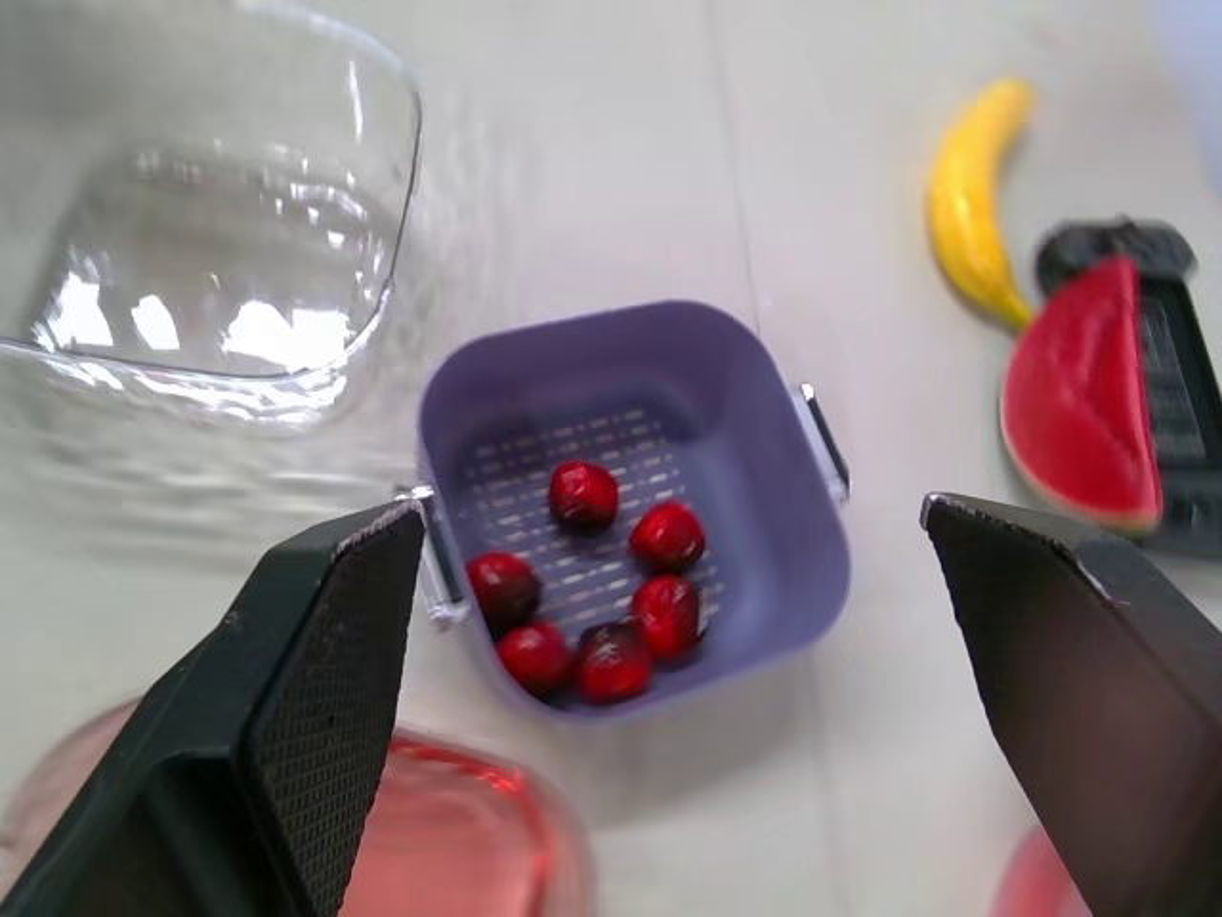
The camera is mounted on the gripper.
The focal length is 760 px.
Q: width of the red cherry near (669, 535), in millimeters? Roughly is fine. Say it as you would aloud.
A: twenty-eight millimetres
Q: Judging from the image, how far is the red cherry near (669, 535) from the colander near (663, 392), in millimeters? Roughly is fine. Say it as you would aloud.
A: seventy-three millimetres
Q: Let me know the depth of the red cherry near (669, 535). Report lengths in millimeters. Roughly is fine. Say it as you would aloud.
A: three hundred seven millimetres
Q: Give me the range from the camera to the colander near (663, 392). Report lengths in millimeters. Roughly is fine. Say it as you would aloud.
A: three hundred forty-six millimetres
